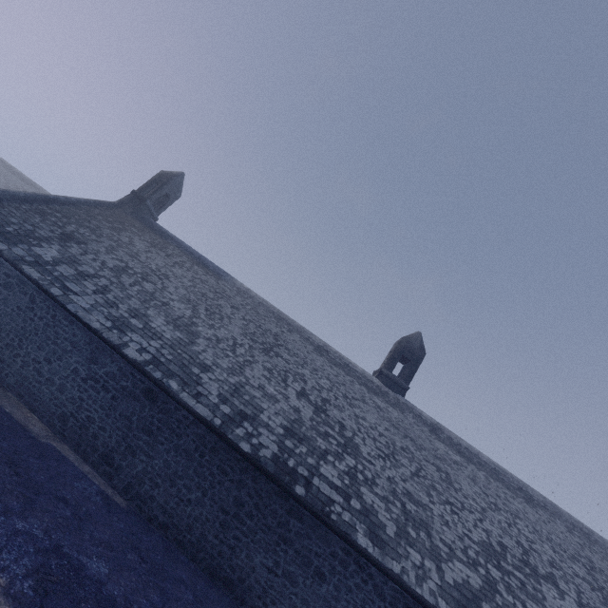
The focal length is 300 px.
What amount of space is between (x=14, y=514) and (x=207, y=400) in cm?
491

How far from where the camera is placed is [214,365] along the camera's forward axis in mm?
11430

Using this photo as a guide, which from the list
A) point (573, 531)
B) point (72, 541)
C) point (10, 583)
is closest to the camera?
point (10, 583)

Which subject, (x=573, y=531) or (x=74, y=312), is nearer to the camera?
(x=74, y=312)

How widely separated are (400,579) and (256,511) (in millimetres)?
4203

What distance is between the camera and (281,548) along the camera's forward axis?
8.35 m

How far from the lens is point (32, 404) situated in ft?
30.5

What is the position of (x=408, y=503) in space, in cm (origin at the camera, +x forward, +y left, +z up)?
(1056, -365, -695)

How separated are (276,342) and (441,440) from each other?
31.6 ft

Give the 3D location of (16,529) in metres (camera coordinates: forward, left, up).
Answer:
(5.36, 5.07, -3.98)

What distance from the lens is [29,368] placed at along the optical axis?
9.69 meters

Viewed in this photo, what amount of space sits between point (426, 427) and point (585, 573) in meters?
7.44

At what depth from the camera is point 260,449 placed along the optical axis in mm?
9367

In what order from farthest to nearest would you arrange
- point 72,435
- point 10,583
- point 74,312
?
point 74,312, point 72,435, point 10,583

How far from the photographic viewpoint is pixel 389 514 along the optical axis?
9.73 m

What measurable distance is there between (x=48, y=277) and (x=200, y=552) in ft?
34.2

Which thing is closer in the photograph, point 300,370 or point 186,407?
point 186,407

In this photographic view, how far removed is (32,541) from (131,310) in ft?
25.4

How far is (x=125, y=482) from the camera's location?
8695mm

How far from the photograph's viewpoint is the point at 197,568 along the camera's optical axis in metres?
8.05

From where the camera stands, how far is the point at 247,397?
10891mm

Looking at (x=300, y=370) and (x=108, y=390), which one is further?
(x=300, y=370)

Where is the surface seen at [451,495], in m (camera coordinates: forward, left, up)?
(12.09, -5.87, -7.61)
